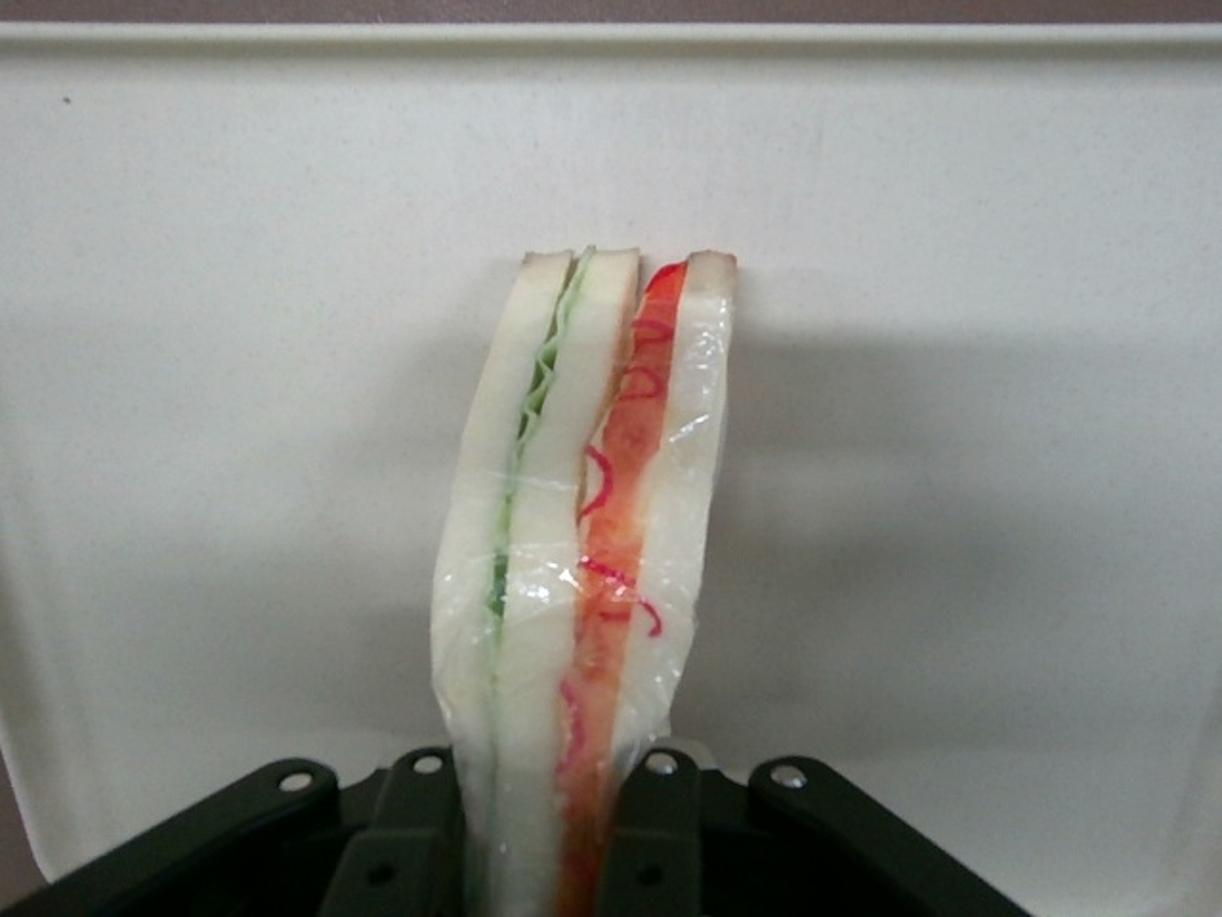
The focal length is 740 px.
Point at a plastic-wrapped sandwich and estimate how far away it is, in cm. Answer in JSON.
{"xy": [566, 583], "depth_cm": 12.9}
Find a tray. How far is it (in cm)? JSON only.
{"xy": [264, 228], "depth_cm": 18.3}
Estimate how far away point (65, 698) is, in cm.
22.8
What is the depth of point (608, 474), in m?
0.140
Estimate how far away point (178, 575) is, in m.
0.214
